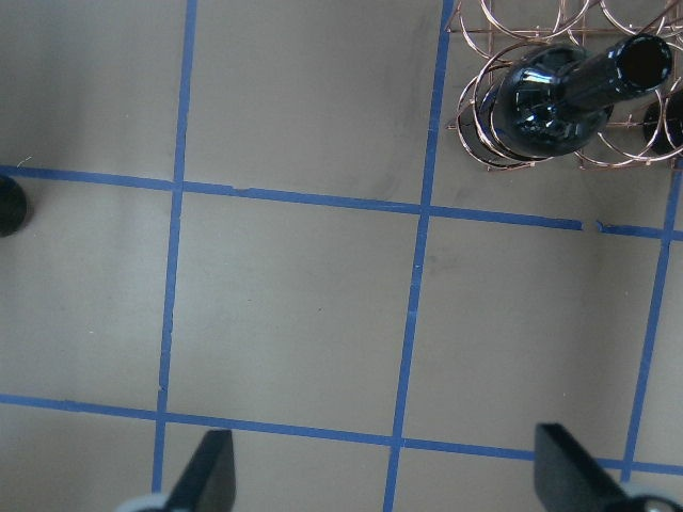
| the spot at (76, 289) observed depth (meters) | 0.50 |
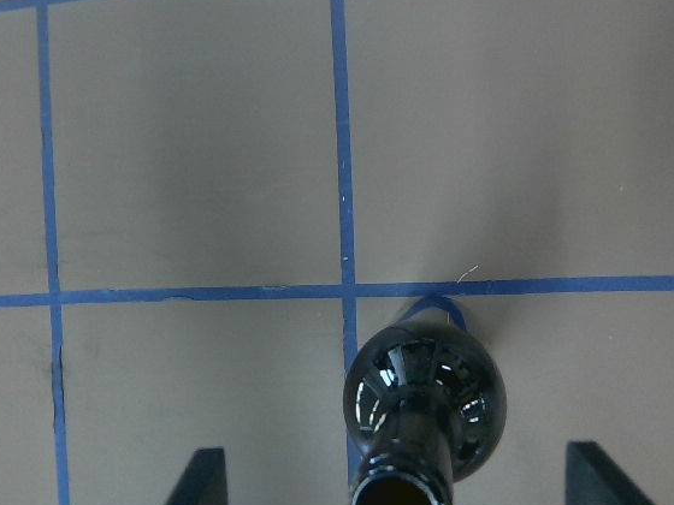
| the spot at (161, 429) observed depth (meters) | 0.44 |
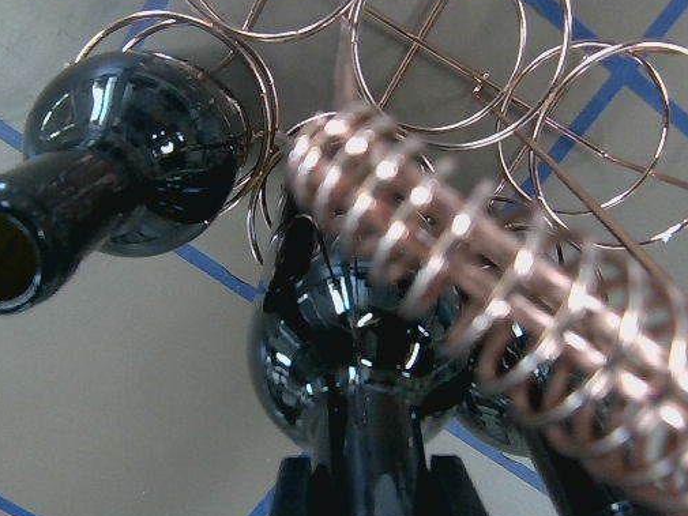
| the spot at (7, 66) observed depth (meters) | 0.36 |
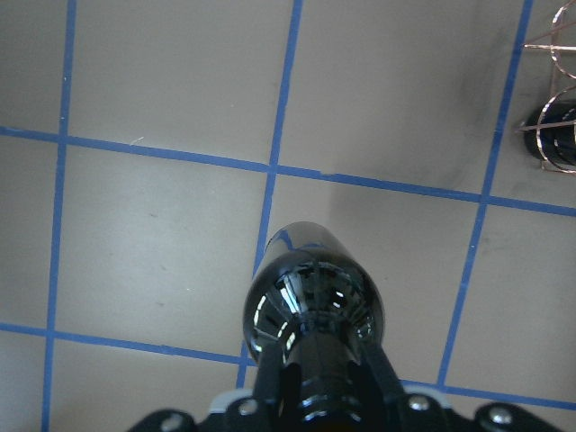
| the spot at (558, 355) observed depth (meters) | 0.51 |
